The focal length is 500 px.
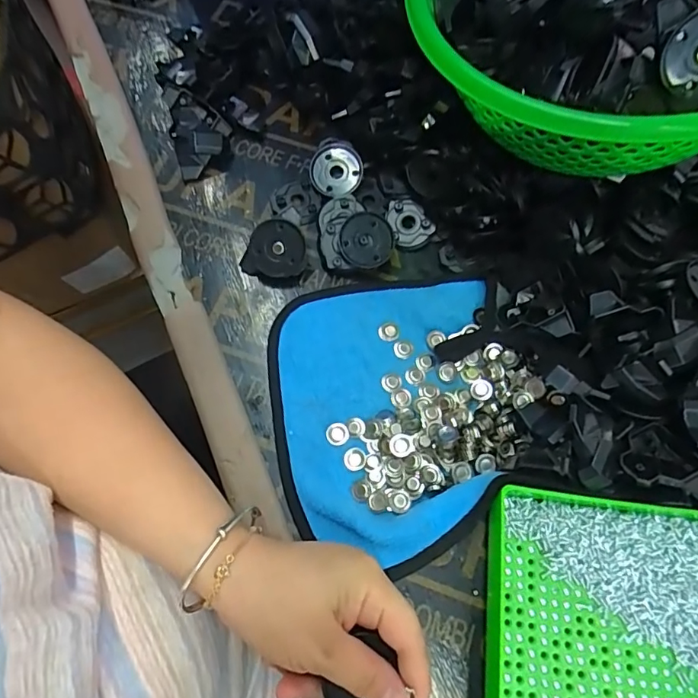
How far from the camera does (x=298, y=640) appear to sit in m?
0.240

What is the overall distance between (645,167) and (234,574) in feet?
1.082

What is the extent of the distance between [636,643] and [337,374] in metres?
0.244

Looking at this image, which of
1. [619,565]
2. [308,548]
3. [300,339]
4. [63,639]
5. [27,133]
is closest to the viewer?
[63,639]

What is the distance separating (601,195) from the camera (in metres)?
0.348

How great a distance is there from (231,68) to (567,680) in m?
0.512

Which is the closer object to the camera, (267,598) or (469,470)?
(267,598)

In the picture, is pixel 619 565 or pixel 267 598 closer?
pixel 267 598

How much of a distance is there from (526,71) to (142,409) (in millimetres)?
313

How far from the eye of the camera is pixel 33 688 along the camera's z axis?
20.0 centimetres

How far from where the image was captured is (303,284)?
388 millimetres

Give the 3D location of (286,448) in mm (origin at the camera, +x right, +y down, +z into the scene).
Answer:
(-43, 68, 340)

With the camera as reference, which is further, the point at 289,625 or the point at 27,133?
the point at 27,133

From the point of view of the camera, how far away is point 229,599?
24.4cm

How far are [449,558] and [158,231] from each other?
1.055ft

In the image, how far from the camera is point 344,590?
25.0 cm

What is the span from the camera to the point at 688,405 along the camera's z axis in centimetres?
29.8

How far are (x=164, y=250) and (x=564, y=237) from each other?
0.295 metres

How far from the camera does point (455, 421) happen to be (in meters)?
0.340

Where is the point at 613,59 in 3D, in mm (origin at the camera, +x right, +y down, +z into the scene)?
(129, -142, 242)

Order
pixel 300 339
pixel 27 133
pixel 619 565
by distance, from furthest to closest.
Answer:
1. pixel 27 133
2. pixel 300 339
3. pixel 619 565

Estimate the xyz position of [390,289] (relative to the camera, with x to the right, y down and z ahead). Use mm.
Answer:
(32, -45, 379)

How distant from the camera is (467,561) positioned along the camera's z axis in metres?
0.320
